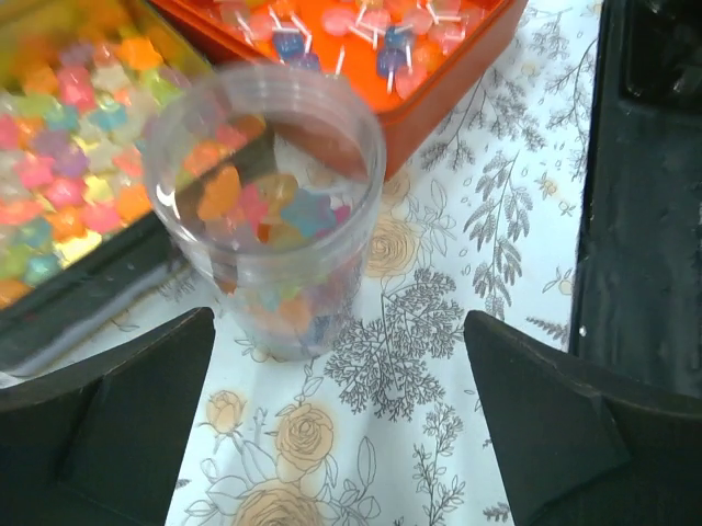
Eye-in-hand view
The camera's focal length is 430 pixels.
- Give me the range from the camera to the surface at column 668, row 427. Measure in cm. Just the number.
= 5.7
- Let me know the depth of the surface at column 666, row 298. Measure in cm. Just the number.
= 23.1
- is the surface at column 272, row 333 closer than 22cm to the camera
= Yes
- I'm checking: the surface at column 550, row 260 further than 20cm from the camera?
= Yes
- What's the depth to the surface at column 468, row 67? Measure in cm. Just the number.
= 25.2
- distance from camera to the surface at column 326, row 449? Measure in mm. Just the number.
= 196
